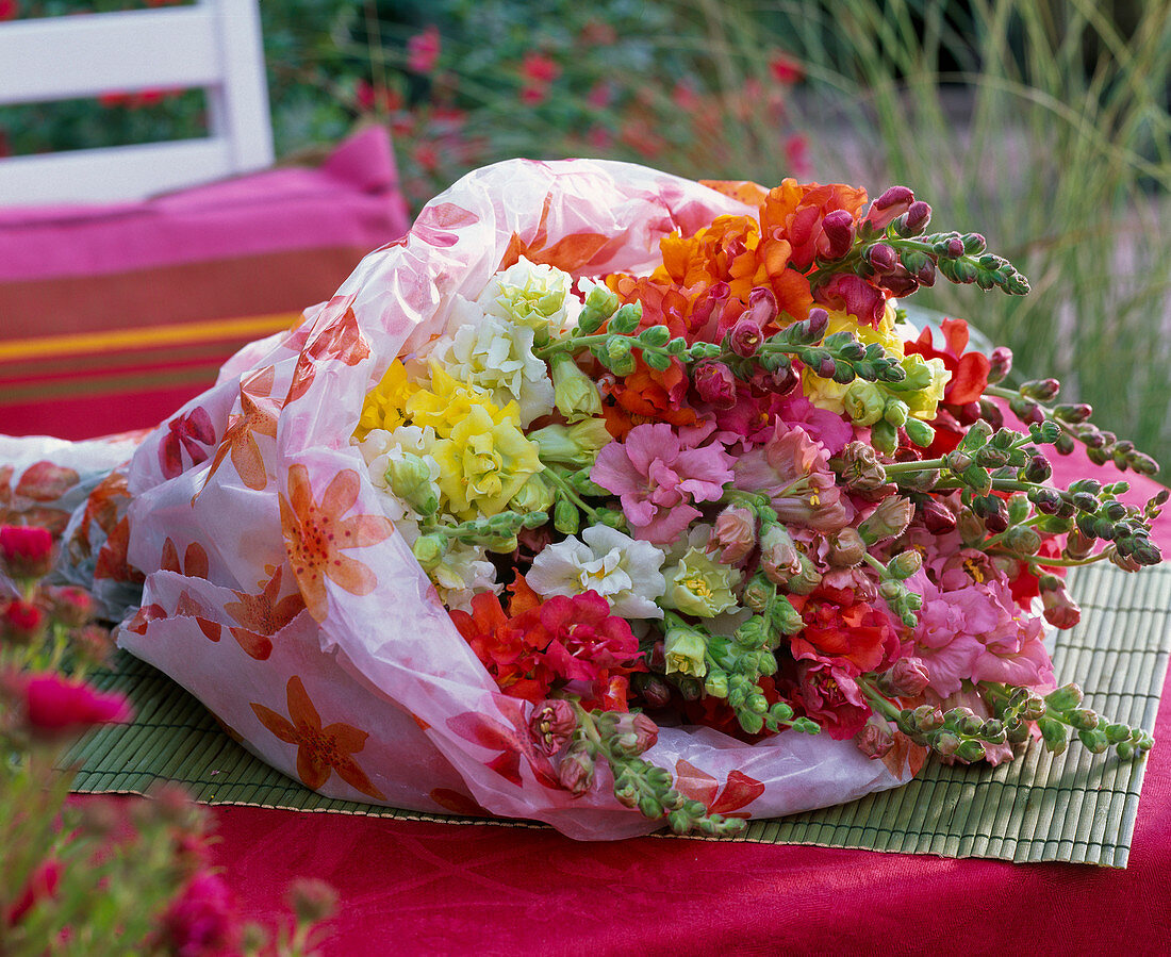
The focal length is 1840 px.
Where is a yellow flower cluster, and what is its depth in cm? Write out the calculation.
Location: (473, 445)
Endpoints: (431, 365), (507, 505)
Size in pixels = sqrt((507 - 431)^2 + (505 - 365)^2) = 159 px
True size ≈ 5.4 cm
Depth = focal length * true size / size in pixels = 1840 * 5.4 / 159 = 62.5 cm
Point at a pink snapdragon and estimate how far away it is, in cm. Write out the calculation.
Location: (976, 637)
Endpoints: (906, 583), (1052, 670)
Size in pixels = sqrt((1052 - 906)^2 + (670 - 583)^2) = 170 px
True size ≈ 6.0 cm
Depth = focal length * true size / size in pixels = 1840 * 6.0 / 170 = 64.9 cm
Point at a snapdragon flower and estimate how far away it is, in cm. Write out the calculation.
Location: (604, 571)
Endpoints: (533, 559), (665, 582)
Size in pixels = sqrt((665 - 533)^2 + (582 - 559)^2) = 134 px
True size ≈ 4.5 cm
Depth = focal length * true size / size in pixels = 1840 * 4.5 / 134 = 61.8 cm
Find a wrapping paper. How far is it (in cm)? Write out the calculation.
Location: (343, 571)
Endpoints: (349, 278), (448, 805)
Size in pixels = sqrt((448 - 349)^2 + (805 - 278)^2) = 536 px
True size ≈ 18.9 cm
Depth = focal length * true size / size in pixels = 1840 * 18.9 / 536 = 64.9 cm
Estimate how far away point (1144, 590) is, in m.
0.791
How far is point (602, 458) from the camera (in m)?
0.636
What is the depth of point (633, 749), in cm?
59.8
